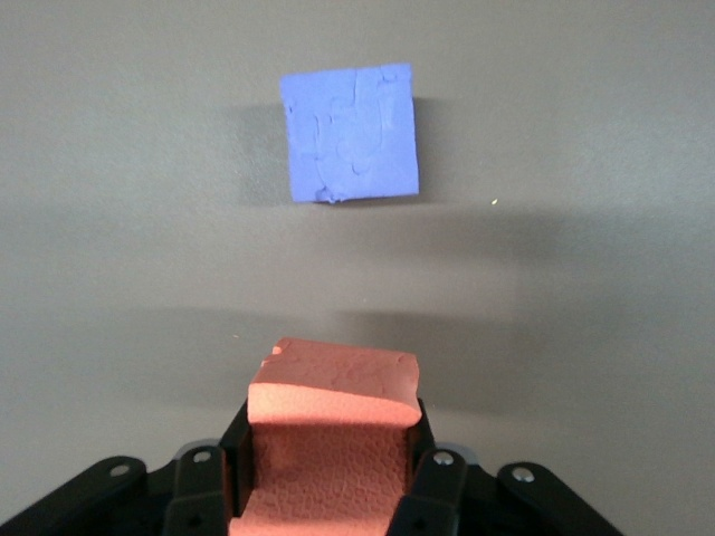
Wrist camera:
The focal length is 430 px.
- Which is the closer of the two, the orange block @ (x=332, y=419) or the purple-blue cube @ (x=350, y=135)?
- the orange block
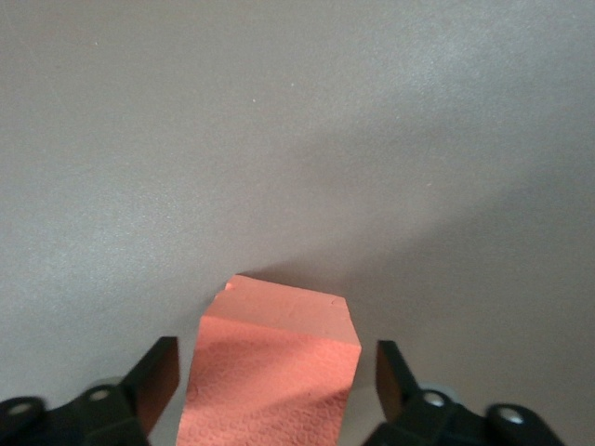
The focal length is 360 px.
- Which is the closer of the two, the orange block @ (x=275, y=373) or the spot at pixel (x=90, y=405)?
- the spot at pixel (x=90, y=405)
